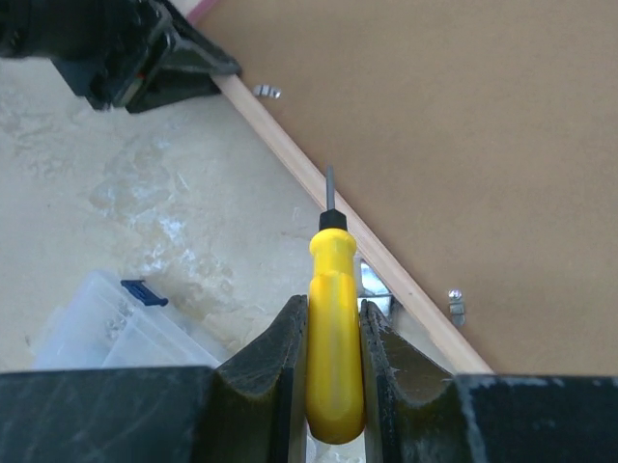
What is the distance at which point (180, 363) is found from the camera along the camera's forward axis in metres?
0.280

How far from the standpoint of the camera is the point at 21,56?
8.81 inches

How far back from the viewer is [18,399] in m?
0.035

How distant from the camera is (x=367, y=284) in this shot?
11.03 inches

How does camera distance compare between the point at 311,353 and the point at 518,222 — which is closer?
the point at 311,353

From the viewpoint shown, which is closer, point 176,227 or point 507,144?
point 507,144

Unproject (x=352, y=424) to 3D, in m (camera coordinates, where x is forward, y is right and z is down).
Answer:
(0.104, 0.011, 0.049)

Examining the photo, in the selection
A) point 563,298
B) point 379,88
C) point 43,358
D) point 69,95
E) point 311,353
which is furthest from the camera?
point 69,95

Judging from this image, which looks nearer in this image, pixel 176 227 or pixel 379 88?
pixel 379 88

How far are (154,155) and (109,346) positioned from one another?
153mm

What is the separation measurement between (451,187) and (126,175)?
26.3cm

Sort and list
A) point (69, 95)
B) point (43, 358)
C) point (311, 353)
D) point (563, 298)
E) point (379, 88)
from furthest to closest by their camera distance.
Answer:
1. point (69, 95)
2. point (43, 358)
3. point (379, 88)
4. point (563, 298)
5. point (311, 353)

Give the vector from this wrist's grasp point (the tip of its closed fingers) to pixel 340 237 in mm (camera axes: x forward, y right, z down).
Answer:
(16, 2, -26)

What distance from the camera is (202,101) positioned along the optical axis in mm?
346

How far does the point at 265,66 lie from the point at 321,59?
0.151ft

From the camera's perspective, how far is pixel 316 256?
0.160 m

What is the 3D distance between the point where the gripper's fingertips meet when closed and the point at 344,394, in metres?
0.043

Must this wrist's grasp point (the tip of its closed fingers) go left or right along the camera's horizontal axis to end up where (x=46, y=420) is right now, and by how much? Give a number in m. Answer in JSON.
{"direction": "left", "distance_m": 0.031}

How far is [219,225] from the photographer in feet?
1.072

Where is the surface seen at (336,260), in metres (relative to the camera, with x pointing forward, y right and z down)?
(0.152, 0.010, 0.011)

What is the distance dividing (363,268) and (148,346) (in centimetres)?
15.2

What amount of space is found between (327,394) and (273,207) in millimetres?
217

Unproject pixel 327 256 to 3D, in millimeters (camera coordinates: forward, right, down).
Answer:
(155, 7, 9)

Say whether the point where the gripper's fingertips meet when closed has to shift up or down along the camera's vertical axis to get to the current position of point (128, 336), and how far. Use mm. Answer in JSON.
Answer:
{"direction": "down", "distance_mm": 42}

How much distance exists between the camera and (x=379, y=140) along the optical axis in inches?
11.14

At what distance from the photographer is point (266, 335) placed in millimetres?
106

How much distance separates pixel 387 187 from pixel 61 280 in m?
0.288
